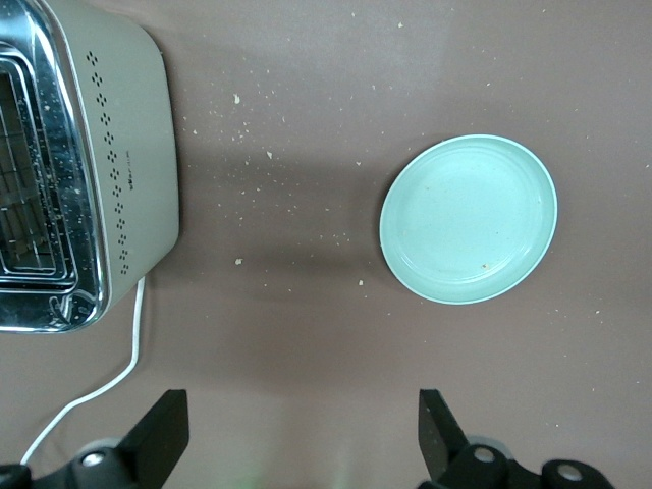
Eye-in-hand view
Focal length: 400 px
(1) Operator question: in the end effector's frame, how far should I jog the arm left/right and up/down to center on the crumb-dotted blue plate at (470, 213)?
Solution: In gripper coordinates, pointing the fingers straight at the crumb-dotted blue plate at (470, 213) calls for a shift of 173 millimeters right and 77 millimeters up.
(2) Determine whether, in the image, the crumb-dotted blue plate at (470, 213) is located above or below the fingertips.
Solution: The crumb-dotted blue plate at (470, 213) appears above the fingertips in the image.
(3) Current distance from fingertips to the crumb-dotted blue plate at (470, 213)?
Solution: Around 357 millimeters to the crumb-dotted blue plate at (470, 213).
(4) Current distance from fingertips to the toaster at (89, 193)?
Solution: Around 213 millimeters to the toaster at (89, 193).
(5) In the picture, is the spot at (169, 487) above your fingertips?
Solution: No.
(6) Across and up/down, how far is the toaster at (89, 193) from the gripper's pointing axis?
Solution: The sideways and vertical offset from the gripper's axis to the toaster at (89, 193) is 155 millimeters left and 91 millimeters up.
